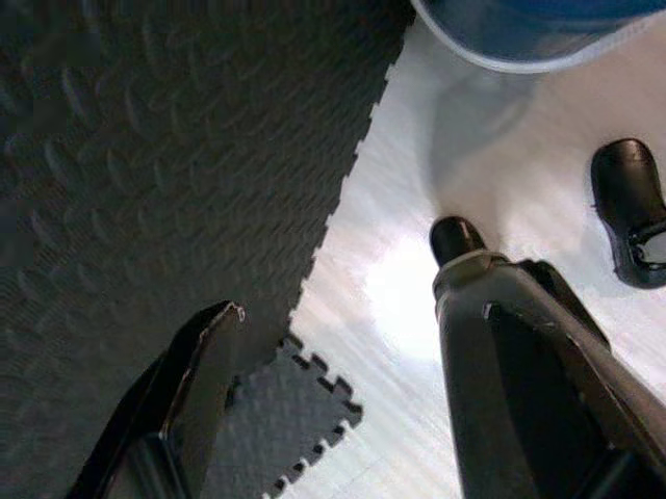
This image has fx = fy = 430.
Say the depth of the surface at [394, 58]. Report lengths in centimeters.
56.8
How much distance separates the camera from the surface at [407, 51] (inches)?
22.5
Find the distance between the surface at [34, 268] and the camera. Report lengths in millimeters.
234
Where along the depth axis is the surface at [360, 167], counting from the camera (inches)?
24.6
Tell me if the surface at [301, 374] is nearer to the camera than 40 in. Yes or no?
Yes.
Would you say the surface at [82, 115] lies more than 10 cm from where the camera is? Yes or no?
Yes.
